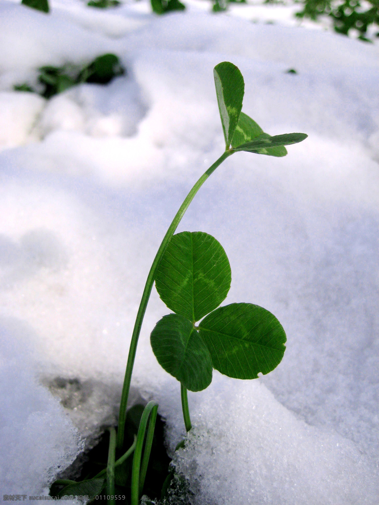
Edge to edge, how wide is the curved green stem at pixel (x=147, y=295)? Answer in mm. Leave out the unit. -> 2
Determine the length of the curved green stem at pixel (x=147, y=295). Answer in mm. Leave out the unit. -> 87
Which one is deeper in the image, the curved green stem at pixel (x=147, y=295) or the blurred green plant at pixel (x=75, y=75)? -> blurred green plant
